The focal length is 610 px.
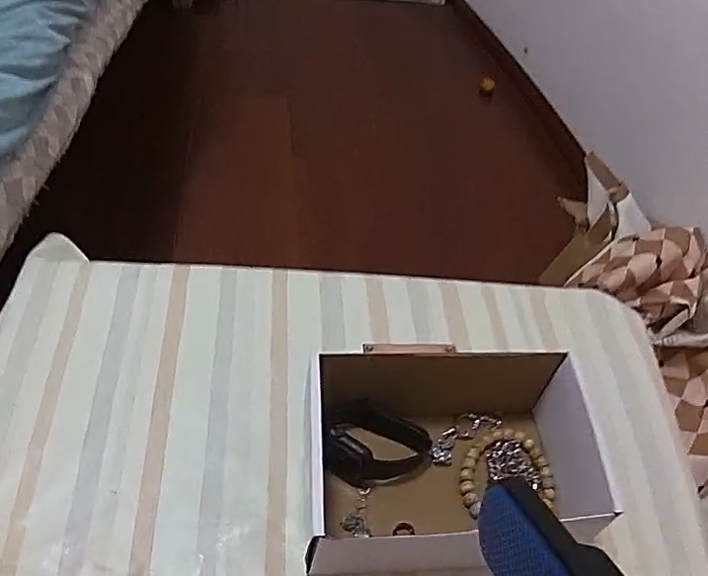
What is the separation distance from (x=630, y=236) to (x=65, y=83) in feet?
2.921

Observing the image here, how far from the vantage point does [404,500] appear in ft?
1.246

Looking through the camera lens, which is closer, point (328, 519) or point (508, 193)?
point (328, 519)

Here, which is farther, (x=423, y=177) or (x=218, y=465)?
(x=423, y=177)

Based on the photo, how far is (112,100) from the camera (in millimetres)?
1562

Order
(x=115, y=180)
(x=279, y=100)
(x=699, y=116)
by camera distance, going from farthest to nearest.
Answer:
(x=279, y=100) → (x=115, y=180) → (x=699, y=116)

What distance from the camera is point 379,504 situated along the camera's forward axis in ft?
1.233

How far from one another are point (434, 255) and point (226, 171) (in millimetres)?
514

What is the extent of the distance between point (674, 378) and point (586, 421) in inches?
22.34

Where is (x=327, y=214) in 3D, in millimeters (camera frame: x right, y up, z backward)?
(-55, 155, -1289)

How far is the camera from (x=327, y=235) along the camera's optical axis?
4.081 ft

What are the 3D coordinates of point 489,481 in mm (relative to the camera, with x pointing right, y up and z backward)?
(96, -129, -392)

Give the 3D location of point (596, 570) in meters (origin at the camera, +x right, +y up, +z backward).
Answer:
(0.040, -0.043, -0.083)

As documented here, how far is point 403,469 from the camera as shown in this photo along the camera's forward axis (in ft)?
1.260

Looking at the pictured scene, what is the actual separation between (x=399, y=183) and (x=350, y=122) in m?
0.284

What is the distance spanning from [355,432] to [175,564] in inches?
5.92

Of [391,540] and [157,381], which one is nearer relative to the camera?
[391,540]

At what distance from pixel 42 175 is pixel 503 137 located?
50.28 inches

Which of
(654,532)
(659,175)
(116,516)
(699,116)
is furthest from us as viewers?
(659,175)

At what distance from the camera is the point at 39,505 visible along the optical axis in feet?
1.106

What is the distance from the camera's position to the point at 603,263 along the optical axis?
88.6cm

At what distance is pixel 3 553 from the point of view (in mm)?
309

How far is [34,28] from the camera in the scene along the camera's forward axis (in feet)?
2.096
